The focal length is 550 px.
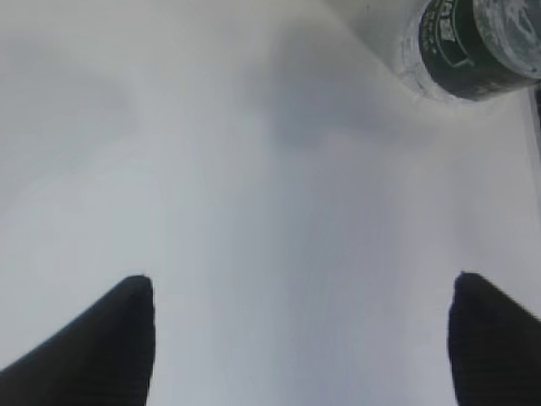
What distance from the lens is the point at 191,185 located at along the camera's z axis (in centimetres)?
27.6

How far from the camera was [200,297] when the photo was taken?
0.913 ft

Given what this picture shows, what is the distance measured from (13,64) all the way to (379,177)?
0.19m

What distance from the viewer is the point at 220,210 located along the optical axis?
27.8cm

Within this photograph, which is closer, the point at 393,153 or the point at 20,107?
the point at 20,107

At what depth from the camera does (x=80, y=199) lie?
10.56 inches

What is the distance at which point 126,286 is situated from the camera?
0.11 m

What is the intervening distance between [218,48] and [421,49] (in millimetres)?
100

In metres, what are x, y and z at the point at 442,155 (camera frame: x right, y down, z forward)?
(0.094, -0.026, 0.295)

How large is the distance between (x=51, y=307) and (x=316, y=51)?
7.10 inches

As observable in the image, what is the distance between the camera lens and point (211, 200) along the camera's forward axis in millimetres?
277

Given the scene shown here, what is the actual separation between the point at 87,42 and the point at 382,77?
0.492ft

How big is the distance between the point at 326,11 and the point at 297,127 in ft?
0.21

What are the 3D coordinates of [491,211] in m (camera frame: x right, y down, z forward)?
(0.122, 0.005, 0.300)

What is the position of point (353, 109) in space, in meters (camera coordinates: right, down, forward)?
(0.044, -0.049, 0.287)

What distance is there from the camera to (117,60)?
0.880 feet

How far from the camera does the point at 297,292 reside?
0.28 metres

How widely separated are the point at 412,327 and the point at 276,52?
16.2 cm

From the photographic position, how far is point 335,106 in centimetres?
28.5

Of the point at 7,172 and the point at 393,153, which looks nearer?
the point at 7,172

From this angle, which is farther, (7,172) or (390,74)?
(390,74)
